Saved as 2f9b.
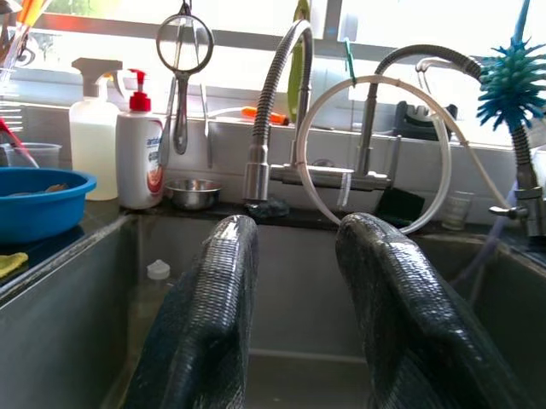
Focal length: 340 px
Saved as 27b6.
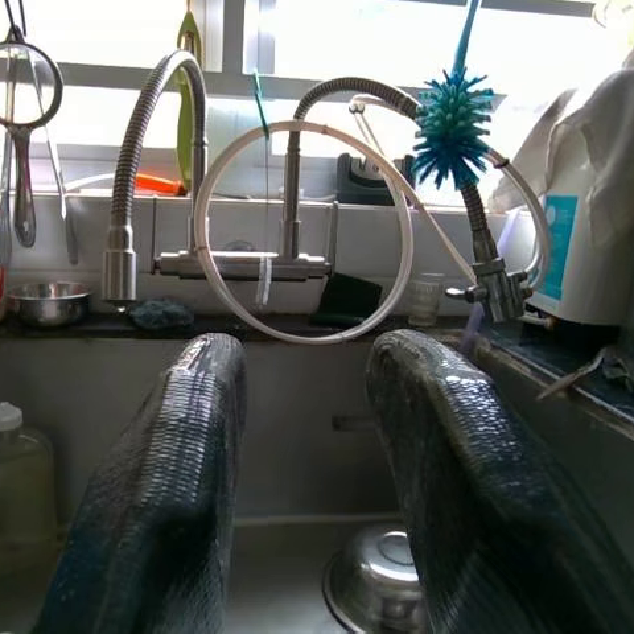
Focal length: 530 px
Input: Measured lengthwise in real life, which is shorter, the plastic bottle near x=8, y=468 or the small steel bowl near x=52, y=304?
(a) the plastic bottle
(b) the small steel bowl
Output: b
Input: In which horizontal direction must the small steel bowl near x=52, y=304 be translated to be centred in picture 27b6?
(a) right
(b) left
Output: a
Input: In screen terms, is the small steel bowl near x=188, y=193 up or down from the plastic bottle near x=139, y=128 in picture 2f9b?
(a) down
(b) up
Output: a
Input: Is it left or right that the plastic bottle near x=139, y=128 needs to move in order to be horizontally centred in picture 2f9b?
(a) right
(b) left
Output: a
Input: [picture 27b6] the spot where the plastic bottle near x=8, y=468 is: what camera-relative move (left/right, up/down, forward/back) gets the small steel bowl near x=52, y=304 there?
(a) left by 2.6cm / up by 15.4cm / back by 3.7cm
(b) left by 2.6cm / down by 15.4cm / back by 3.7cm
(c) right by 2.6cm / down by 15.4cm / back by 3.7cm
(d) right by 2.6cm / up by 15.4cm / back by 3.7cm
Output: b
